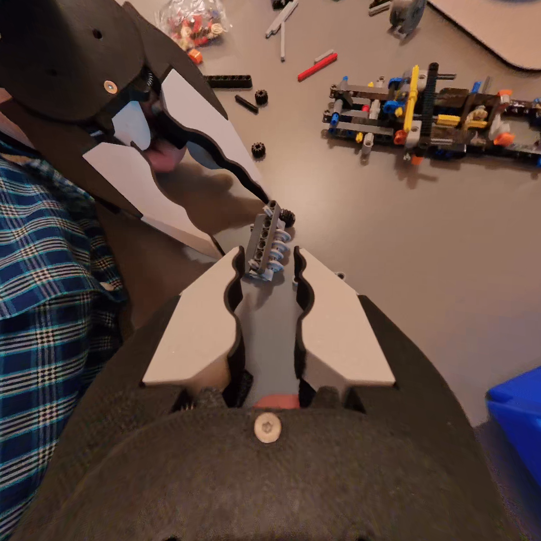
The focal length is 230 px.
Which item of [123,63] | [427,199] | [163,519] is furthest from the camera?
[427,199]

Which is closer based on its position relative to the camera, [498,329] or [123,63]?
[123,63]

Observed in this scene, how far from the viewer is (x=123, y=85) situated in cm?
12.3

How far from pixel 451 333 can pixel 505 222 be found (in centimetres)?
9.7

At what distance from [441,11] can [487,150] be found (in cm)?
17.9

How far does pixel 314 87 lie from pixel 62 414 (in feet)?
1.072

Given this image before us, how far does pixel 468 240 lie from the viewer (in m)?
0.172

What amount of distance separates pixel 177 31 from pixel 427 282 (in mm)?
377

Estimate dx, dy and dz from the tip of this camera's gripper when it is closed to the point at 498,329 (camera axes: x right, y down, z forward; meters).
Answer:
(0.154, 0.055, 0.002)

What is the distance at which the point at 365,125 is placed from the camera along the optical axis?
7.72 inches

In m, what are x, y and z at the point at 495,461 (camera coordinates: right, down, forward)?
(0.135, 0.115, 0.136)

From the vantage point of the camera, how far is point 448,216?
0.179 metres

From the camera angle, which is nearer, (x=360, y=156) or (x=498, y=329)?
(x=498, y=329)

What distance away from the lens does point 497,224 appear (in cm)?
17.3

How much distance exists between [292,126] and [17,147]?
222mm

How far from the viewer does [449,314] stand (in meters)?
0.160

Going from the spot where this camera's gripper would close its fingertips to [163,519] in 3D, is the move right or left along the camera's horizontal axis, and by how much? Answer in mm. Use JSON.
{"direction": "left", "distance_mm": 18}

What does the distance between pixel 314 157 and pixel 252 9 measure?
0.227 metres

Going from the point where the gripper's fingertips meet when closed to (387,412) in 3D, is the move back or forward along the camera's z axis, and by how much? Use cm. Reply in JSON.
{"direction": "back", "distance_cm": 9.7}

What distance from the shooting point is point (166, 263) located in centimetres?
19.4

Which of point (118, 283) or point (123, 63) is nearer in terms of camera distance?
point (123, 63)

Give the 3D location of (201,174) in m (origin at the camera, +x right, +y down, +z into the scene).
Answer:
(-0.065, -0.091, 0.215)

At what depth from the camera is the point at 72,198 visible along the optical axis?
7.84 inches

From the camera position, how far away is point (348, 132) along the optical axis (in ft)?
0.656

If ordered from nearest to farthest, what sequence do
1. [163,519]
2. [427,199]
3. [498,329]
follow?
[163,519]
[498,329]
[427,199]

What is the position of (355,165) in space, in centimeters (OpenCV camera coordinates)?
(7.5, -9.2, 20.0)

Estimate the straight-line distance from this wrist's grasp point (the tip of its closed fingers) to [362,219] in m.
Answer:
0.086
